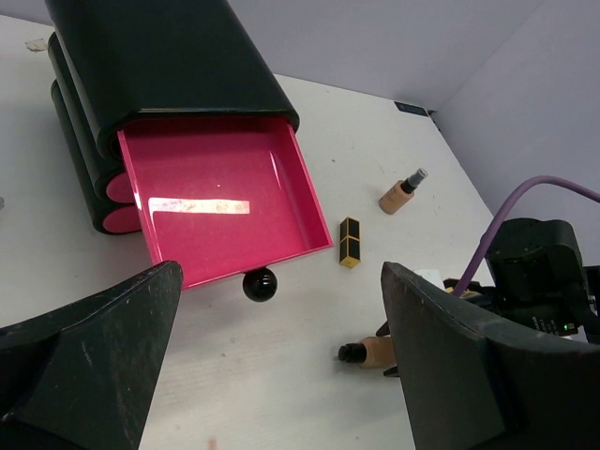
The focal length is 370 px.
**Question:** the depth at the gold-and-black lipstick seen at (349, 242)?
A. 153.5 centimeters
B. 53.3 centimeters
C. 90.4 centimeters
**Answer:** B. 53.3 centimeters

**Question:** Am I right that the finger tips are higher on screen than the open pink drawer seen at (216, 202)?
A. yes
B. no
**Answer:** B. no

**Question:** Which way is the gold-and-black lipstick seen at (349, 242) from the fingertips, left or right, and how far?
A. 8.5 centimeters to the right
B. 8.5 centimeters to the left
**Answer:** A. 8.5 centimeters to the right

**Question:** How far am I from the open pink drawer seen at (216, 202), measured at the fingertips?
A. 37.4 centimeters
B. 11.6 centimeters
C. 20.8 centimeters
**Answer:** C. 20.8 centimeters

